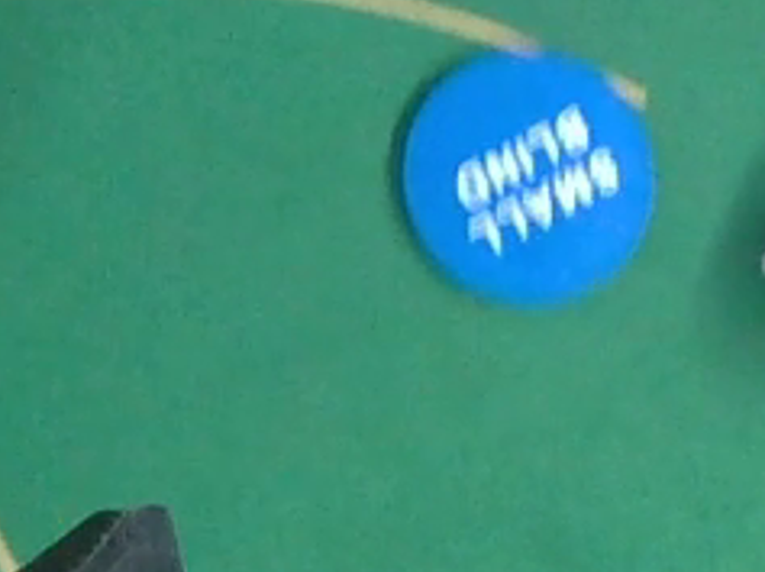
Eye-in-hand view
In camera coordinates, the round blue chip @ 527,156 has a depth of 242 mm.
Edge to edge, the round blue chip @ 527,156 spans 49 mm.
